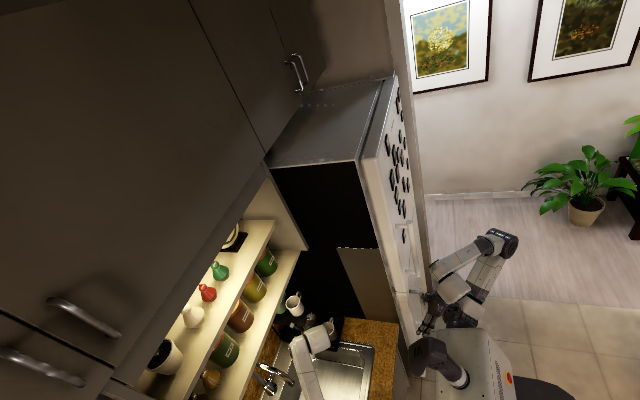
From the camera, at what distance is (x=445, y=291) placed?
3.062ft

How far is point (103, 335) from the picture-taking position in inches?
16.96

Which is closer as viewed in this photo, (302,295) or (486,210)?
(302,295)

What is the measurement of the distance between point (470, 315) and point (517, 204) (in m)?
2.064

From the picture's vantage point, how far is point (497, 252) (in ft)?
3.596

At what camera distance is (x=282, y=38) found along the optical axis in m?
0.950

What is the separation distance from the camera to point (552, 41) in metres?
1.879

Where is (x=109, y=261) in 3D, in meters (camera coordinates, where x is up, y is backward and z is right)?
(-0.095, -0.442, -0.324)

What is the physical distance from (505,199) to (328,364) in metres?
2.349

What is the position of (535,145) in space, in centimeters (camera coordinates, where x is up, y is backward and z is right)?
(45.3, -238.9, 179.0)

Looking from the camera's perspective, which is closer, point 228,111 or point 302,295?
point 228,111

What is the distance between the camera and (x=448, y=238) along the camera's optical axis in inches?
104.77

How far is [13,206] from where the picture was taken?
0.347 m

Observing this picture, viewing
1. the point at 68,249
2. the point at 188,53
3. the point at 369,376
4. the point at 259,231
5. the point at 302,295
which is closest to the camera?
the point at 68,249

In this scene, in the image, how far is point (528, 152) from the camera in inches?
96.25

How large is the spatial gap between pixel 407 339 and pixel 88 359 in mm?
1522

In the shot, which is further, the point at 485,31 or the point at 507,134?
the point at 507,134

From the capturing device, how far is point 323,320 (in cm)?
148.2

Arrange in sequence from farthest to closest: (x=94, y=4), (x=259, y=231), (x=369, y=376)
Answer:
(x=369, y=376) → (x=259, y=231) → (x=94, y=4)

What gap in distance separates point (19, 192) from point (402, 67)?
4.158 ft

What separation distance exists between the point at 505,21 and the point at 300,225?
6.484 feet

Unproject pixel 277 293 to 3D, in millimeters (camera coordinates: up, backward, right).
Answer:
(-324, -995, -147)

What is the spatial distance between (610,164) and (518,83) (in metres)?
1.080
